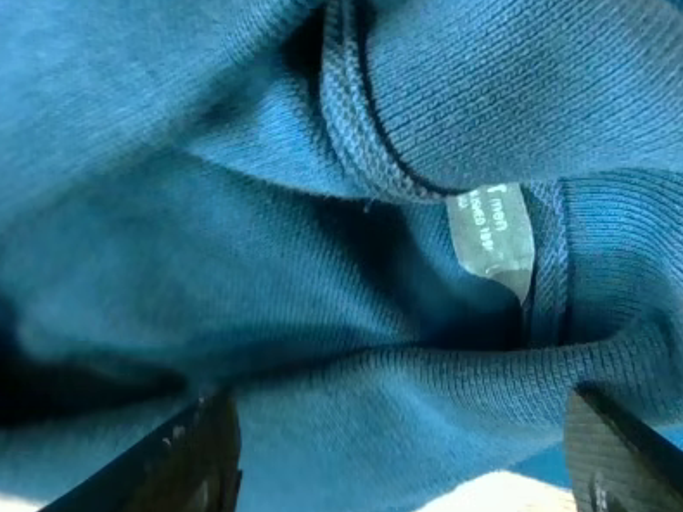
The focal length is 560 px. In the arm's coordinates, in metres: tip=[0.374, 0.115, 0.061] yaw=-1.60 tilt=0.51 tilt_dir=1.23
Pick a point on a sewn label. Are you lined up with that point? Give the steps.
Sewn label: at (493, 227)
Where the gripper would land: (459, 361)
Offset right in the image ≈ 0.001 m
Offset up in the image ≈ 0.024 m
Image right, in the arm's axes = (cos(yaw), sin(yaw)) = (cos(-1.60), sin(-1.60)) = (-0.029, -1.000)
Image up, in the arm's axes = (-sin(yaw), cos(yaw)) = (1.000, -0.029)
Move = offset right × image right + offset up × image up = 0.001 × (-0.029, -1.000) + 0.024 × (1.000, -0.029) = (0.024, -0.002) m
Goal = tip + move = (0.374, 0.115) + (0.024, -0.002) = (0.398, 0.113) m
Length of the move = √(0.024² + (-0.002)²) = 0.024 m
Lined up (within 0.02 m)? 0.024 ≥ 0.02, so no
